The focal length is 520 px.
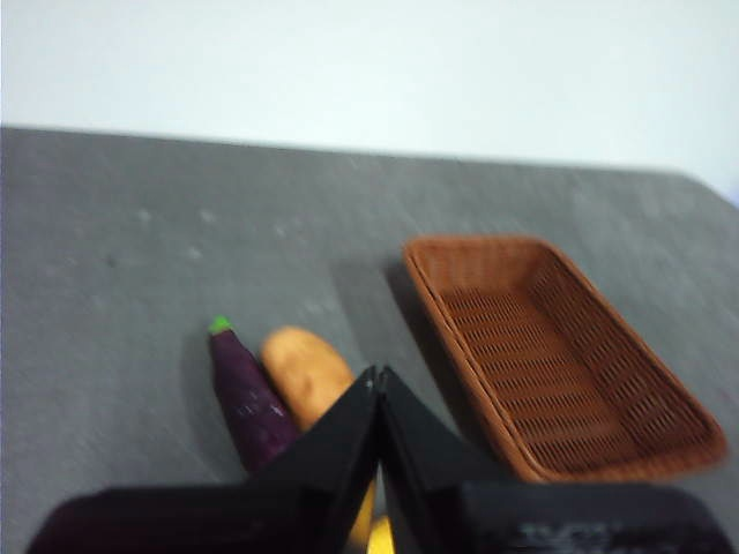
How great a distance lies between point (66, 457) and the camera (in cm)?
35.4

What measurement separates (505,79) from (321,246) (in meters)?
0.440

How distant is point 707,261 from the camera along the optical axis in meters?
0.798

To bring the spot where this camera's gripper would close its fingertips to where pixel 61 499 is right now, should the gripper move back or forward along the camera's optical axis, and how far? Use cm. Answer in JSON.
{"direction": "forward", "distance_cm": 20.0}

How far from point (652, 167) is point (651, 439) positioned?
2.503 ft

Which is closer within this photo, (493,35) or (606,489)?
(606,489)

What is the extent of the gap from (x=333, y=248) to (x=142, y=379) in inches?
10.36

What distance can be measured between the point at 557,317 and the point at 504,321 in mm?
60

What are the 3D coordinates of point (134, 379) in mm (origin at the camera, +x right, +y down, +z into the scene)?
(-192, 80, 415)

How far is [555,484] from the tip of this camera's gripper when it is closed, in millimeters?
78

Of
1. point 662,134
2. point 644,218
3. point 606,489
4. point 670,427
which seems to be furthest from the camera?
point 662,134

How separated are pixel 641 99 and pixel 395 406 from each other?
3.301ft

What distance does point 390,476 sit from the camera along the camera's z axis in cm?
10.3

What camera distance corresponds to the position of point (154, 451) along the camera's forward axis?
372mm

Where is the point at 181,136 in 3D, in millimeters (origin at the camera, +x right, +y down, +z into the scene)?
(-274, -198, 734)

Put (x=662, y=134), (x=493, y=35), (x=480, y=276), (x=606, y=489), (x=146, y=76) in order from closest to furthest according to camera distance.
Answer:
(x=606, y=489) → (x=480, y=276) → (x=146, y=76) → (x=493, y=35) → (x=662, y=134)

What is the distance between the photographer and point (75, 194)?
581 mm

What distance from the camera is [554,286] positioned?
0.579 metres

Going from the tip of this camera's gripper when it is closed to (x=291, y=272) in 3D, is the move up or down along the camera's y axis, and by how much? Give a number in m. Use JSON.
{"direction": "up", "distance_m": 0.033}

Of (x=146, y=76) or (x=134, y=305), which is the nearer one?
(x=134, y=305)

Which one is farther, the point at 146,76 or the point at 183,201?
the point at 146,76

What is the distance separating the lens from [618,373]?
1.636 ft

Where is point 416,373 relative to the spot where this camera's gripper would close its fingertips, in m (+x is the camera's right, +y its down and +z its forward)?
(0.036, 0.062, 0.357)

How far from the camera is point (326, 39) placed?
706 mm

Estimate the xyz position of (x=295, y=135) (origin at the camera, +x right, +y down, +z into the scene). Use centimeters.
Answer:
(-12.4, -21.3, 78.3)

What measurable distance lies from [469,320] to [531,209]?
1.077 ft

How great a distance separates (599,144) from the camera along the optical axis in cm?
97.5
